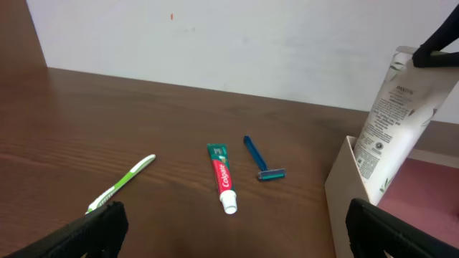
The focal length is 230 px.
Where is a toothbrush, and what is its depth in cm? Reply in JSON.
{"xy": [145, 161], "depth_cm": 34.9}
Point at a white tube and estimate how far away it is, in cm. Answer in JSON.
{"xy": [417, 88], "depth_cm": 21.8}
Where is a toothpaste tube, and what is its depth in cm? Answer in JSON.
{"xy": [217, 149], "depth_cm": 38.9}
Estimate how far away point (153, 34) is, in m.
0.562
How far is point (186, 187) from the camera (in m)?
0.326
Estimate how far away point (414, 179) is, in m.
0.390
